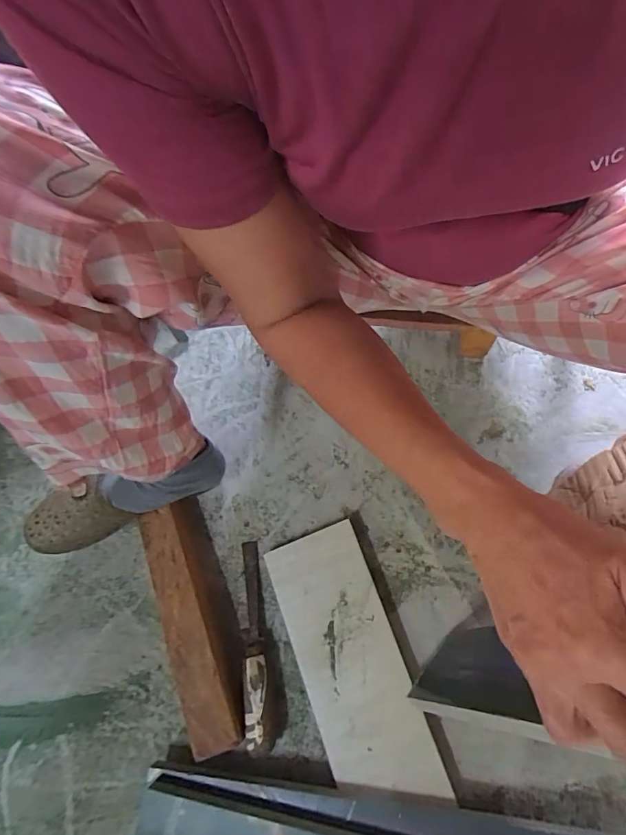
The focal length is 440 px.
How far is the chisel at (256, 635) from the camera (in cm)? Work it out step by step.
Edge pixels: (255, 540), (258, 753)
Real size ≈ 25.9 cm
Apparent size = √((258 - 255)² + (753 - 540)²) = 213 px
Distance = focal length · real size / apparent size = 440 · 25.9 / 213 = 53.5 cm
